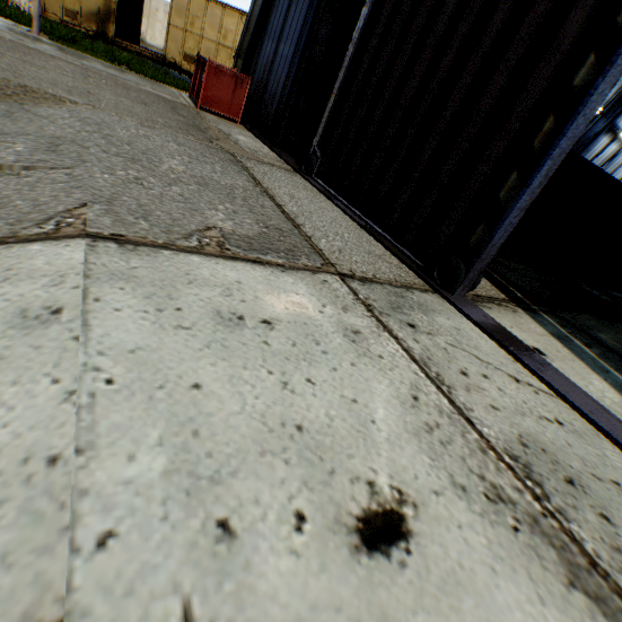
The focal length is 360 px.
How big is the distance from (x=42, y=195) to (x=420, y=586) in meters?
3.61

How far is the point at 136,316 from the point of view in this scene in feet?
6.57

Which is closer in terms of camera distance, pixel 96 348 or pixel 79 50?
pixel 96 348

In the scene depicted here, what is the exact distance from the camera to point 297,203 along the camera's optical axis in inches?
215

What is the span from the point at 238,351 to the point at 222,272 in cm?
92

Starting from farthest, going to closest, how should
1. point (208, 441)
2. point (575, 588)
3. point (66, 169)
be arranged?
point (66, 169)
point (575, 588)
point (208, 441)

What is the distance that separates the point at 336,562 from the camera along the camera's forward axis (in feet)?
4.43

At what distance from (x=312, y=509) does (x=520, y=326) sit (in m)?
4.22

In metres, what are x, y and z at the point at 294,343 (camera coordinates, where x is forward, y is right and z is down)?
(2.40, -0.12, 0.22)

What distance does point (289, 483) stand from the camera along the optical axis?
5.05 feet

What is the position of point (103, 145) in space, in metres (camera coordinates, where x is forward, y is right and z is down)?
(4.20, -2.47, -1.97)

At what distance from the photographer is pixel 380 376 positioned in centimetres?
249

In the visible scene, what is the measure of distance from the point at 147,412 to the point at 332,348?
4.34 ft

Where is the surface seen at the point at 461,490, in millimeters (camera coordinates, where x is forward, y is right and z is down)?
(1908, 777, 931)

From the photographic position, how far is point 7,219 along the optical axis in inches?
99.6

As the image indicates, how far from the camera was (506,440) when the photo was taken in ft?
8.03

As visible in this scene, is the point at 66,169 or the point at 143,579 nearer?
the point at 143,579

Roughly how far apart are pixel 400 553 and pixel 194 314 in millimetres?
1632

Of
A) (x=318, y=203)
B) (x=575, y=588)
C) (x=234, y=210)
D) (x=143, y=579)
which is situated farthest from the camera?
(x=318, y=203)

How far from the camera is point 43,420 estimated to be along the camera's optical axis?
54.0 inches

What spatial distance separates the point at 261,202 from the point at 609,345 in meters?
5.63

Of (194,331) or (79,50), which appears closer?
(194,331)

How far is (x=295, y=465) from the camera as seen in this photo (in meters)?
1.62
